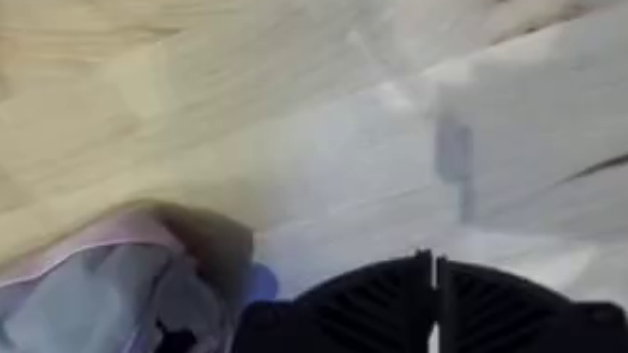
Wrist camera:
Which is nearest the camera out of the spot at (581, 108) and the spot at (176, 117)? The spot at (581, 108)
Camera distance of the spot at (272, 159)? 30.0 centimetres
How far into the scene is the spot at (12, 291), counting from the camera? 30.4 centimetres
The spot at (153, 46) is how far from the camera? 29.8 centimetres
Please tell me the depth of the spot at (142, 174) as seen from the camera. 32.1 centimetres
